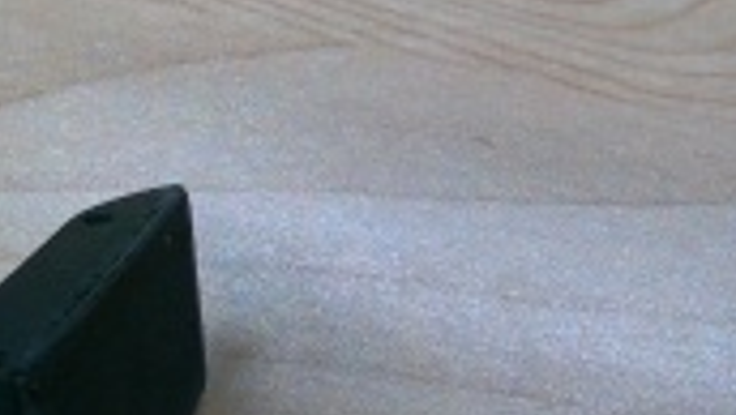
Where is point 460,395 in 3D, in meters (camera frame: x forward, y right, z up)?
(0.102, 0.010, -0.021)

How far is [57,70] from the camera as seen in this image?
5.01 inches

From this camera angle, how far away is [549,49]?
0.405ft

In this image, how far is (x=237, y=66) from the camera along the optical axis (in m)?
0.126

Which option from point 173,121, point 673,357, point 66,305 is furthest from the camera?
point 173,121

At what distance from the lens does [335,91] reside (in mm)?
122

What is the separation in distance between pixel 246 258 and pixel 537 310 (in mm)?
35

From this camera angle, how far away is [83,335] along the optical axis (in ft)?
0.229

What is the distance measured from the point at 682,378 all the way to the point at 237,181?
2.28 inches

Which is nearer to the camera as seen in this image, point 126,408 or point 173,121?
point 126,408

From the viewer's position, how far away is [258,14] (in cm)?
13.0

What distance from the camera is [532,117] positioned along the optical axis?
118 millimetres

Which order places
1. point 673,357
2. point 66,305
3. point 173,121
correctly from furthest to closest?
point 173,121 → point 673,357 → point 66,305

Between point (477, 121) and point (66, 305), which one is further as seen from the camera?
point (477, 121)

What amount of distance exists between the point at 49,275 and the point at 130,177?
1.76 inches

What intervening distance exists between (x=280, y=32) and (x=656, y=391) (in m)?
0.068

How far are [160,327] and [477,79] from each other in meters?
0.058

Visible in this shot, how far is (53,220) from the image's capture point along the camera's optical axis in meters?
0.116

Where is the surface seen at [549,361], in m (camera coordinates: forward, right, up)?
(0.103, 0.021, -0.017)

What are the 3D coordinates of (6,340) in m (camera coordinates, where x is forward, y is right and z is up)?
(0.066, -0.025, -0.009)

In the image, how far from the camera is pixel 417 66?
12.4 centimetres

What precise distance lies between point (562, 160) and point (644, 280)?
19 mm
